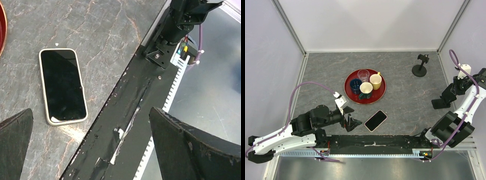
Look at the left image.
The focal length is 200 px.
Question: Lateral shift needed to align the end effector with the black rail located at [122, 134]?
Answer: 57 millimeters right

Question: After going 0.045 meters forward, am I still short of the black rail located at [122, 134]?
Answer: yes

